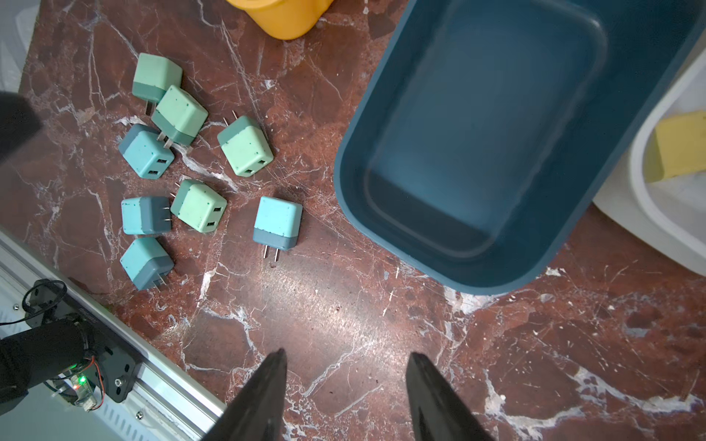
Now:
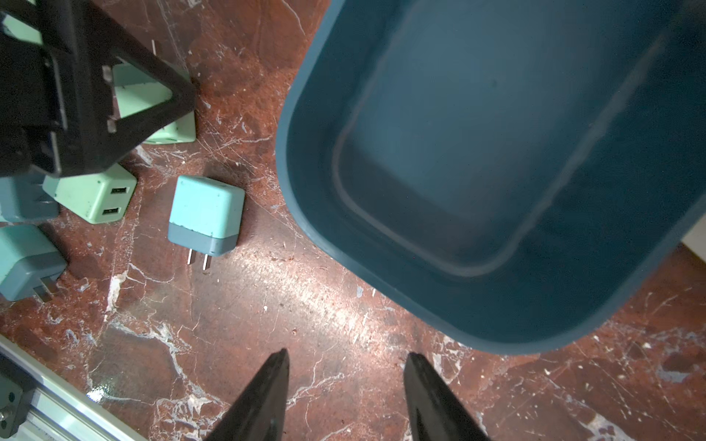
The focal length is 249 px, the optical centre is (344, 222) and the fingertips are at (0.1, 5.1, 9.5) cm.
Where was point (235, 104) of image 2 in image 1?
[296, 148]
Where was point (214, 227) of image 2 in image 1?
[284, 229]
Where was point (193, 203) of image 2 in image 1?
[271, 213]
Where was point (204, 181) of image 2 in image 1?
[278, 199]
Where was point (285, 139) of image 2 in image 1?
[339, 163]
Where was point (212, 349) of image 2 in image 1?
[276, 325]
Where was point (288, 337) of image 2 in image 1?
[334, 312]
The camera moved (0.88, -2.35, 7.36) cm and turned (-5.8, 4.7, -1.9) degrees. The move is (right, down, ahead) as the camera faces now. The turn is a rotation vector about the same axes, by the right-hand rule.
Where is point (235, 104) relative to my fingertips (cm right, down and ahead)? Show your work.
In image 1: (296, 148)
Lens distortion: small
Corrected for the turn = (296, 148) rotated by (5.8, -4.7, 1.9) degrees = (275, 116)
Disparity in x = 275 - 235 = 40 px
Pixels from centre = 275 - 344 = -69 px
Depth = (focal length * move right - pixels from centre * move ahead) / disparity = (249 * 0.88 - (-69) * 7.36) / 40 = (219.12 - (-507.84)) / 40 = 726.96 / 40 = 18.2 cm
Right of the camera: about -8.0 cm
Down from the camera: about -8.0 cm
From the fingertips = (right, down, depth) - fingertips = (-8.0, -8.0, 18.2) - (0.1, 5.1, 9.5) = (-8.1, -13.1, 8.7) cm
If I closed now, would that point be between the fingertips? no
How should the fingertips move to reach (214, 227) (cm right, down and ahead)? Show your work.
In image 1: (284, 229)
Lens distortion: small
Corrected for the turn = (284, 229) rotated by (5.8, -4.7, 1.9) degrees = (262, 201)
Disparity in x = 262 - 214 = 48 px
Pixels from centre = 262 - 344 = -82 px
Depth = (focal length * move right - pixels from centre * move ahead) / disparity = (249 * 0.88 - (-82) * 7.36) / 48 = (219.12 - (-603.52)) / 48 = 822.64 / 48 = 17.1 cm
Right of the camera = (x - centre x) * depth / focal length = (214 - 344) * 17.1 / 249 = -8.9 cm
Down from the camera = (y - centre y) * depth / focal length = (227 - 222) * 17.1 / 249 = 0.3 cm
From the fingertips = (right, down, depth) - fingertips = (-8.9, 0.3, 17.1) - (0.1, 5.1, 9.5) = (-9.0, -4.8, 7.6) cm
If I closed now, would that point be between the fingertips? no
